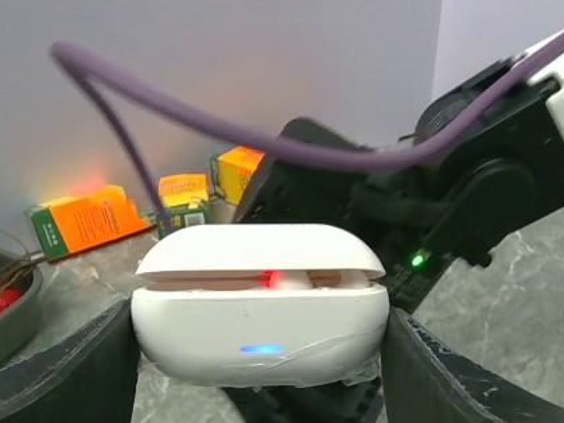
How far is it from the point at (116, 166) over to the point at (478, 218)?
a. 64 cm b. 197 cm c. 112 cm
a
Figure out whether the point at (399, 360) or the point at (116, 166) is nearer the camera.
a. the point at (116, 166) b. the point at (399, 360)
b
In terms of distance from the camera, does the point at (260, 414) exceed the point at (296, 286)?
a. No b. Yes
b
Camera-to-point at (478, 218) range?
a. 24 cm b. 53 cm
a
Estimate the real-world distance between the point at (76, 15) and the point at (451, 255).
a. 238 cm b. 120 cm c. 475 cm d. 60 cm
d
